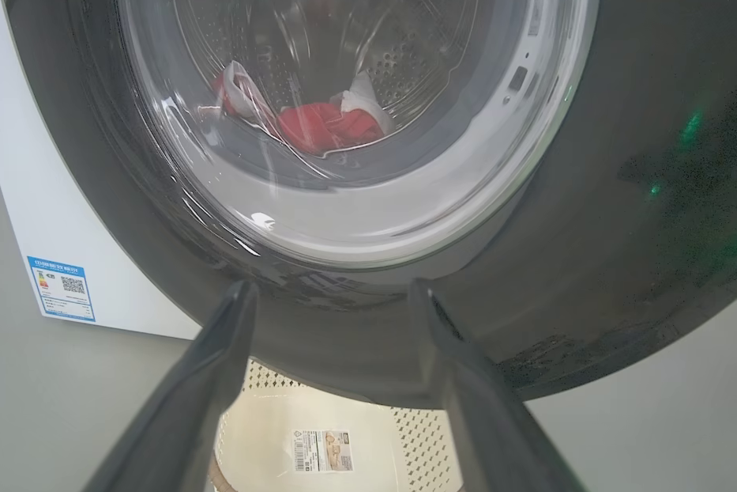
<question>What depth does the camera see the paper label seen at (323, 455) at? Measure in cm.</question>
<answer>approx. 51.0 cm</answer>
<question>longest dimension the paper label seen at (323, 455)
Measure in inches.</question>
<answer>approx. 3.1 in</answer>
